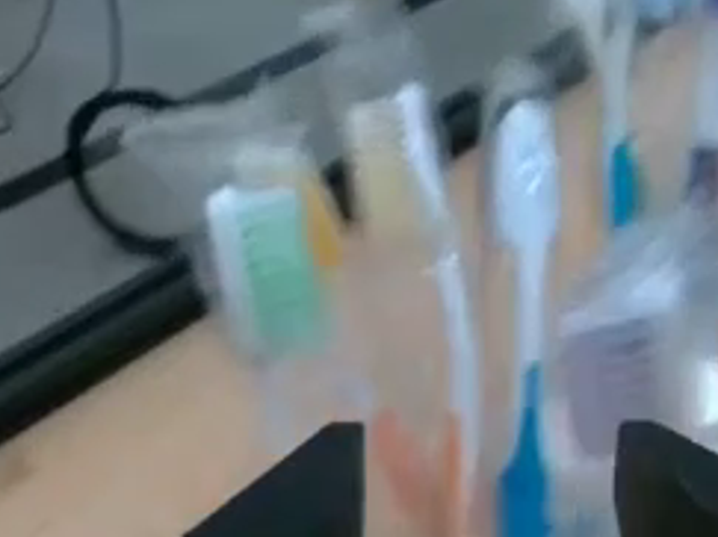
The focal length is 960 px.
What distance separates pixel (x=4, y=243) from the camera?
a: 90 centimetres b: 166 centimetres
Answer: b
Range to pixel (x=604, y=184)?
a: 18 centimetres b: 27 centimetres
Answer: b
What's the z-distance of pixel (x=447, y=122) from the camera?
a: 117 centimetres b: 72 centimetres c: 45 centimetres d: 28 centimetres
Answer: c
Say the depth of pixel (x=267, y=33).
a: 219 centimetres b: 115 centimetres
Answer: a
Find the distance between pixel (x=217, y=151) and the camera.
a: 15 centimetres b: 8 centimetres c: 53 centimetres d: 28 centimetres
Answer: a
